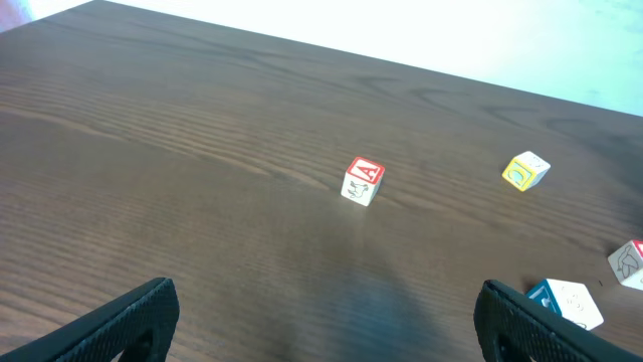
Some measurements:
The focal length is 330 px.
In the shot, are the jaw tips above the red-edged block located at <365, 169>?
no
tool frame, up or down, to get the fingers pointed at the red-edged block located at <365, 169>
down
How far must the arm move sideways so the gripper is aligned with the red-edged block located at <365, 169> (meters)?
right by 0.039
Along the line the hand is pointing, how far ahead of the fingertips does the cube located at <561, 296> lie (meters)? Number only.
0.106
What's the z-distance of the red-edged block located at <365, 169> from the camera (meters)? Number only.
0.309
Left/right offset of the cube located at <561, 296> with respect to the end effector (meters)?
right by 0.175
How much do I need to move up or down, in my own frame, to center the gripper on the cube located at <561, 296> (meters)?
down by 0.108
